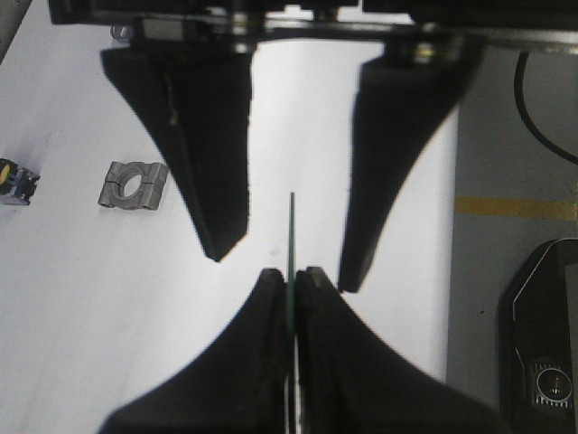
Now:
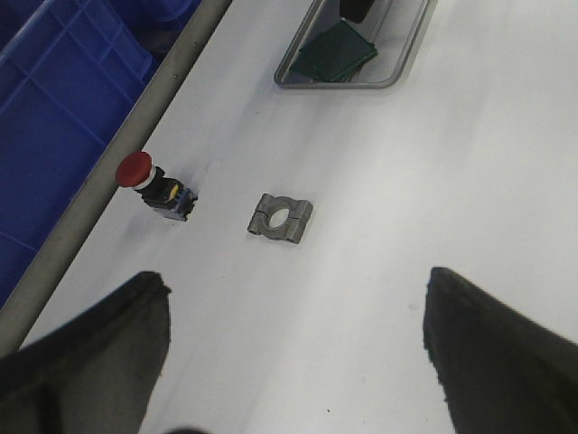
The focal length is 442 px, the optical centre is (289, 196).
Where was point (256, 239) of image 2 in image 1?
[110, 212]
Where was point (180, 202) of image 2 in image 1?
[16, 185]
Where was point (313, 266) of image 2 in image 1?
[174, 230]
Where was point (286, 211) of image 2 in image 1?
[139, 177]
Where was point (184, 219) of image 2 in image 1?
[26, 203]
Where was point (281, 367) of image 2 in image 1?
[150, 340]
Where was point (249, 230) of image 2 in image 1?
[101, 203]
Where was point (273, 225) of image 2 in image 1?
[126, 194]
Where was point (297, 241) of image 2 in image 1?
[155, 208]
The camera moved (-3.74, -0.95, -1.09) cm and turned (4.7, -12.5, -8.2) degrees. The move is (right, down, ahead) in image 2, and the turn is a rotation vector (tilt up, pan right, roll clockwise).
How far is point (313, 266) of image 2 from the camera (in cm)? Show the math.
Match in image 1: (174, 230)
Lens distortion: small
Corrected for the turn = (174, 230) rotated by (-4.7, 12.5, 8.2) degrees = (266, 255)
Parallax in x = 266 - 313 = -47 px
Pixels from centre = 266 - 289 = -23 px
Depth = (focal length · move right - pixels from centre · move ahead) / parallax = (442 · (-3.74) - (-23) · (-1.09)) / (-47) = (-1653.08 - 25.07) / (-47) = -1678.15 / (-47) = 35.7 cm
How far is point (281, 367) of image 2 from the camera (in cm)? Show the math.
Match in image 1: (150, 340)
Lens distortion: small
Corrected for the turn = (150, 340) rotated by (-4.7, 12.5, 8.2) degrees = (227, 359)
Parallax in x = 227 - 281 = -54 px
Pixels from centre = 227 - 289 = -62 px
Depth = (focal length · move right - pixels from centre · move ahead) / parallax = (442 · (-3.74) - (-62) · (-1.09)) / (-54) = (-1653.08 - 67.58) / (-54) = -1720.66 / (-54) = 31.9 cm
